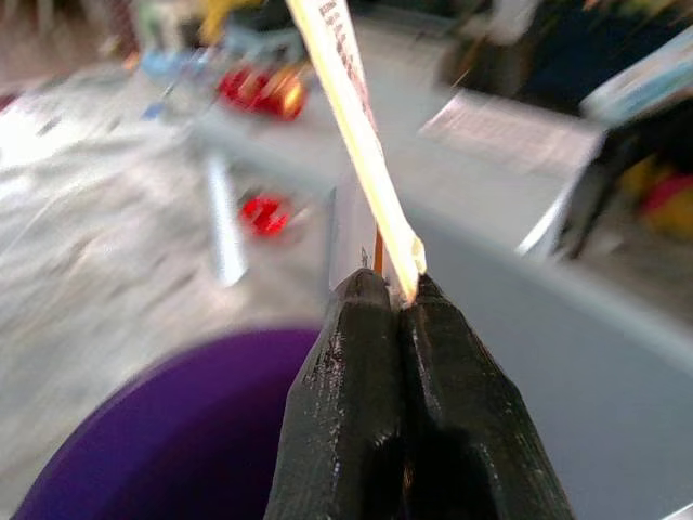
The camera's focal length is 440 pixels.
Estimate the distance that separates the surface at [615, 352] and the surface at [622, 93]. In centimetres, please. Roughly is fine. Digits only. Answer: 97
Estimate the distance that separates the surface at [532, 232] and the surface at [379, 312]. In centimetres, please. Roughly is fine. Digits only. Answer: 65
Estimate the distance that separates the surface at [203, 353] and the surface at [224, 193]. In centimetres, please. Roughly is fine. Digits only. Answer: 76
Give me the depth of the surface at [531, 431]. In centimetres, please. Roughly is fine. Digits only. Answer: 6
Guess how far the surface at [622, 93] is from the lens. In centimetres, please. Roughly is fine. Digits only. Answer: 102
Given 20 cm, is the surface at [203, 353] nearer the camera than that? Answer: no
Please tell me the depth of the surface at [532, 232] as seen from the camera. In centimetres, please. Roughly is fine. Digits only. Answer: 66
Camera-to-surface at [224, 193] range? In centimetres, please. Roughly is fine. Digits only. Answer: 103
